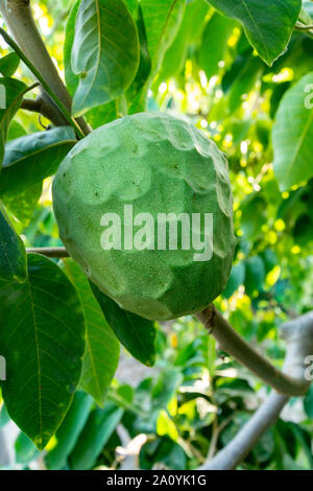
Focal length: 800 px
**Looking at the green fruit at pixel column 151, row 188, how wide is it?**
3.9 inches

**Teleop here, how wide is the thick branch at pixel column 250, row 355 so I can set the jaws?**
0.4 inches

**Estimate the camera's range to the green fruit at pixel column 151, row 188.**
14.7 inches

**Find the distance between the green leaf at pixel column 94, row 338 and the green fruit at pixel column 151, row 188.**
6.6 inches

